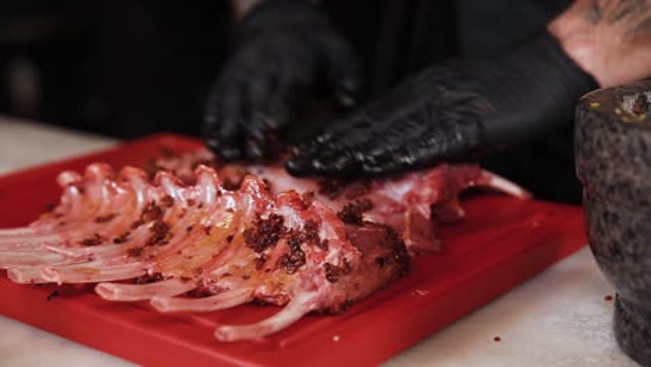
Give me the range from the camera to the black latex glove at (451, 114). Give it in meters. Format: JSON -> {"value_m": 1.007}
